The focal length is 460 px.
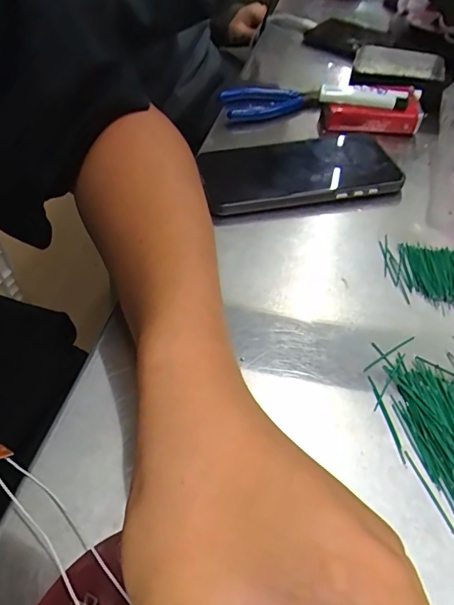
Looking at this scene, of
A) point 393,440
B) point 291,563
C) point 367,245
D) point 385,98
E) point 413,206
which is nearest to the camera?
point 291,563

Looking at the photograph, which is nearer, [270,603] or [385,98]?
[270,603]

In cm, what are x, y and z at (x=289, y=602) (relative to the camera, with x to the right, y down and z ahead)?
(1.8, 8.7, 13.4)

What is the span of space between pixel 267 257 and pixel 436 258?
121 millimetres

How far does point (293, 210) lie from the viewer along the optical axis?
0.362 meters

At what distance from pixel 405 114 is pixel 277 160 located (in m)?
0.132

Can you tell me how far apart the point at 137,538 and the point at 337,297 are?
20.8cm

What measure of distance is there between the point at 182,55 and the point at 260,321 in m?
0.573

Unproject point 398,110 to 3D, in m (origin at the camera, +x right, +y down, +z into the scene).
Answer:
(0.156, -0.175, 0.421)

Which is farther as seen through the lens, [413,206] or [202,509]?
[413,206]

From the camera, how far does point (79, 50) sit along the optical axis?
0.946 feet

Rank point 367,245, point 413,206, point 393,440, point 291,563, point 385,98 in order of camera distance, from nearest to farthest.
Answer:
point 291,563
point 393,440
point 367,245
point 413,206
point 385,98

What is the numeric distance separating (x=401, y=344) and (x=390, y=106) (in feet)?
0.840

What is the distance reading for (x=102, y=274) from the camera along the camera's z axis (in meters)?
0.904

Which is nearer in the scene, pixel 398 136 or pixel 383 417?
pixel 383 417

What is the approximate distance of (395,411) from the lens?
0.255 m

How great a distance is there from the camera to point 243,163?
389mm

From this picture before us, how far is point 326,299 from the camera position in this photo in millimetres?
306

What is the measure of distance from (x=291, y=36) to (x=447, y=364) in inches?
20.08

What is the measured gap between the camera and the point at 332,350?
0.276 metres

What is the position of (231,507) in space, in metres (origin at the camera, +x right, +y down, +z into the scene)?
(0.001, 0.062, 0.140)

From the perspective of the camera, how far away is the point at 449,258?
1.077ft

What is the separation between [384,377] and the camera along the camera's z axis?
0.878 ft
